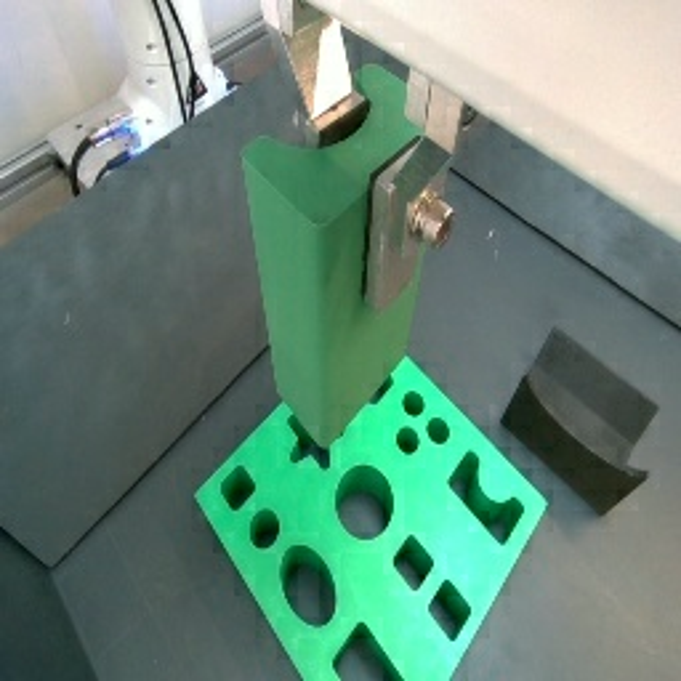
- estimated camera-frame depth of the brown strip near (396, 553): no brown strip in this image
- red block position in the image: not in this picture
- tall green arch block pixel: (320, 293)
